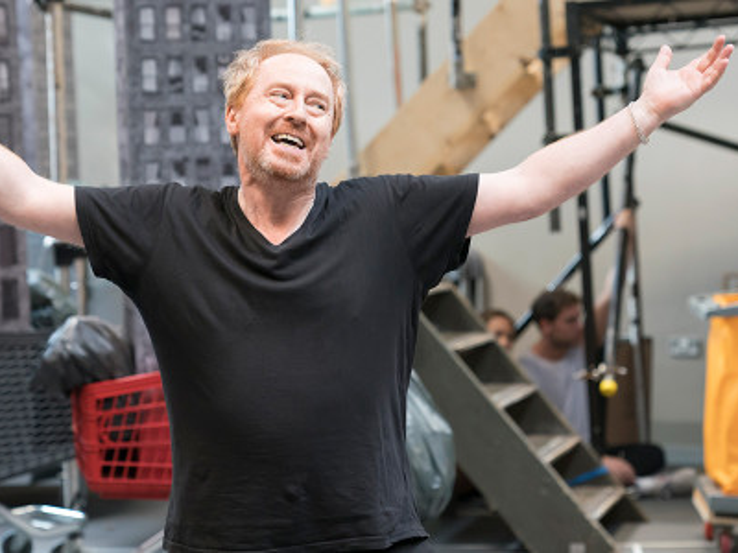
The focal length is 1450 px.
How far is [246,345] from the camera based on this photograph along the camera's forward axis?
2.07 meters

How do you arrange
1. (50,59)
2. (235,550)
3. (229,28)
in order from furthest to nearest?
(50,59) → (229,28) → (235,550)

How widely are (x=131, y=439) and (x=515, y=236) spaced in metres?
4.14

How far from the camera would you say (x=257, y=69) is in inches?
88.1

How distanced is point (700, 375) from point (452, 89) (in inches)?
96.2

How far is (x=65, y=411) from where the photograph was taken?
4.94 m

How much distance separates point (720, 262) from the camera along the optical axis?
313 inches

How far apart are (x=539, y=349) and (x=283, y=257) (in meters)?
4.99

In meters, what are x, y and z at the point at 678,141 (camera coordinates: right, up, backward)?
(1.70, 0.75, -8.02)

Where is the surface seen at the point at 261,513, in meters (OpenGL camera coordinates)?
(-0.15, -0.34, -2.06)

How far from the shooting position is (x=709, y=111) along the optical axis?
799 centimetres

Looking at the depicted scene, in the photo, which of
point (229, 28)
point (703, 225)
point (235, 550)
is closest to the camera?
point (235, 550)

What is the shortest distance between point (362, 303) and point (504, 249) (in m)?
6.29

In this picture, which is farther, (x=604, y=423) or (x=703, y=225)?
(x=703, y=225)

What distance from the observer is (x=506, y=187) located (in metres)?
2.20

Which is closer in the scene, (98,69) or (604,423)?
(604,423)

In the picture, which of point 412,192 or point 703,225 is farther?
point 703,225

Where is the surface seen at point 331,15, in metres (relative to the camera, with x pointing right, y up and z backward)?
(-0.20, 1.41, -7.83)

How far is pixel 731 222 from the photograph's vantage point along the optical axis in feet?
26.0

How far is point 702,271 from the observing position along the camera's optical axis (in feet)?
26.2

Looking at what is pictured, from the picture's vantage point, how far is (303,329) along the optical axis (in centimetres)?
208

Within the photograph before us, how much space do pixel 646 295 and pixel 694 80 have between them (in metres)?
6.03

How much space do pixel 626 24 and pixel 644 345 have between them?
1.82 meters
